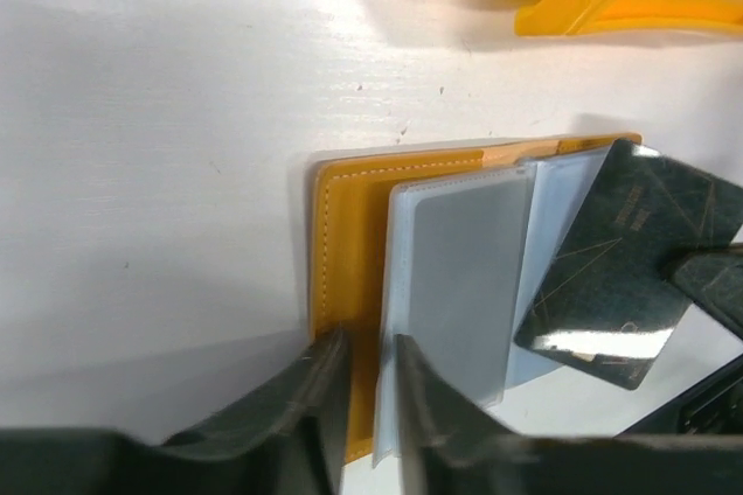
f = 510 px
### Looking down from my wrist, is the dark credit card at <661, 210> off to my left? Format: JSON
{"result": false}

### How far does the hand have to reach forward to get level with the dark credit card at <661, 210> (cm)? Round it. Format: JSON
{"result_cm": 6}

